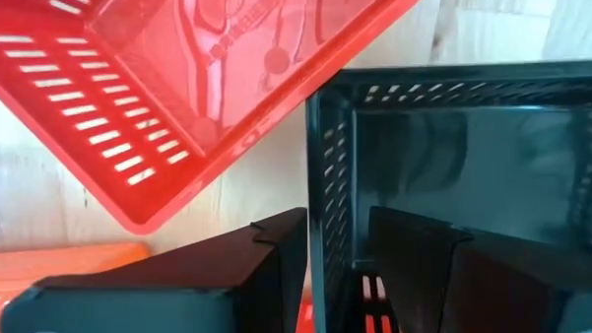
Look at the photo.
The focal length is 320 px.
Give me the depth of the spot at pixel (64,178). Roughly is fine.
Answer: Around 17 cm.
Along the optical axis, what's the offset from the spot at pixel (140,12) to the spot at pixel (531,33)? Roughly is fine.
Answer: Around -2 cm.
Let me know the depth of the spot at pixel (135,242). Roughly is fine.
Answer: Around 17 cm.
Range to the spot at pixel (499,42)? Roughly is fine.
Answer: Around 12 cm.
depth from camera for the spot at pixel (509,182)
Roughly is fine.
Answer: Around 14 cm.
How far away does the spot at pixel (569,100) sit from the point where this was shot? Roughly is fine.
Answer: Around 12 cm.
